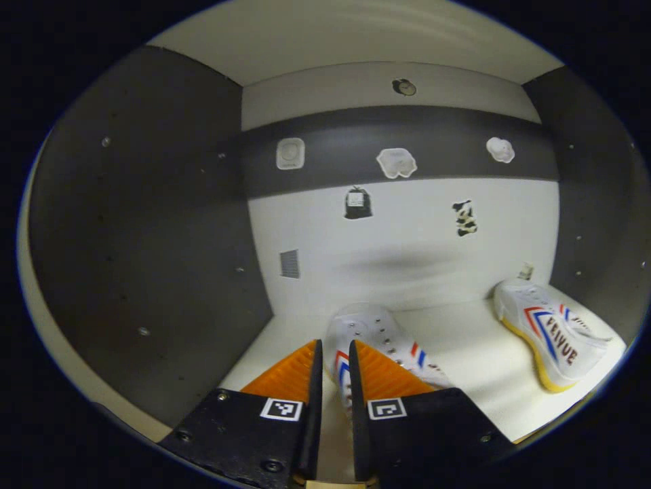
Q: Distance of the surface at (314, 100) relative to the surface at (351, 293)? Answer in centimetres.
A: 29.0 cm
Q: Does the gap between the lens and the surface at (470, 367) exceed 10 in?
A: nope
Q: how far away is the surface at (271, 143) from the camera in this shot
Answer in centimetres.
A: 23.7 cm
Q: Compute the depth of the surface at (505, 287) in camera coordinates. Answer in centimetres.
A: 21.6 cm
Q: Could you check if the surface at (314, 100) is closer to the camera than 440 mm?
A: yep
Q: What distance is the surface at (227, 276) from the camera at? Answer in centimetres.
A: 21.8 cm
